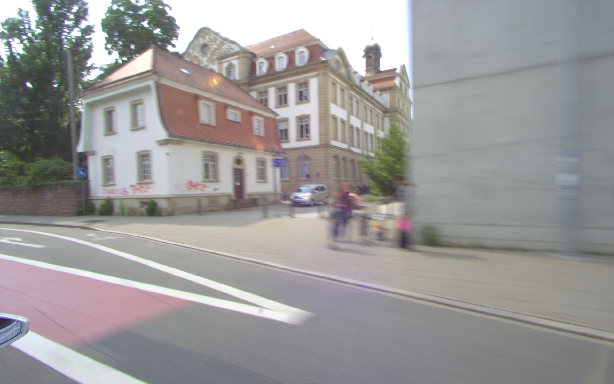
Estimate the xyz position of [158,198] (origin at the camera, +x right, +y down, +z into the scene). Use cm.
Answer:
(-889, 4, 1877)

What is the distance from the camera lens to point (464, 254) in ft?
22.2

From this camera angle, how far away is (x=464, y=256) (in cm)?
660

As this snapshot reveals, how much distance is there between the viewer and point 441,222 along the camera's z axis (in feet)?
25.2

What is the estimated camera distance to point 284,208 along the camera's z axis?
21200mm

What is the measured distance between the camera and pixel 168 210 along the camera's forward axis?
59.9 feet

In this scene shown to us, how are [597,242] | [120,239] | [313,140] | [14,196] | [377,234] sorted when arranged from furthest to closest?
[313,140] → [14,196] → [120,239] → [377,234] → [597,242]

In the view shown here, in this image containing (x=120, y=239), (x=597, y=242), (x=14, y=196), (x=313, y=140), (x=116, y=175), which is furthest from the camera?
(x=313, y=140)

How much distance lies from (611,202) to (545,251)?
146 cm

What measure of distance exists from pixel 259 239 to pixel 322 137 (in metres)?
28.5

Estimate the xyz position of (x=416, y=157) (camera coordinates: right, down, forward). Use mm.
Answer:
(2750, -968, 7887)

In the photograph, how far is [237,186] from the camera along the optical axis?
77.0ft

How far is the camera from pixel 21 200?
26193mm

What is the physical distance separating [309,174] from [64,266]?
29.7 meters

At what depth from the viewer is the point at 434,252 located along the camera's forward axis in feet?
23.3

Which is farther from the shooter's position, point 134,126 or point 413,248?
point 134,126

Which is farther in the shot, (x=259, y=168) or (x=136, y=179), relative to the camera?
(x=259, y=168)

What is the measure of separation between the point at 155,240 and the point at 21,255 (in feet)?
11.2

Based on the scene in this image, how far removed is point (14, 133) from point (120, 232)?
24.6 meters

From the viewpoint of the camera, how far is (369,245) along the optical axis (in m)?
8.11

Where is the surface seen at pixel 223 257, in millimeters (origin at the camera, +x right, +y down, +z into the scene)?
(-2102, 1417, 7837)

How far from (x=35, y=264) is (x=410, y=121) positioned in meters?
9.26
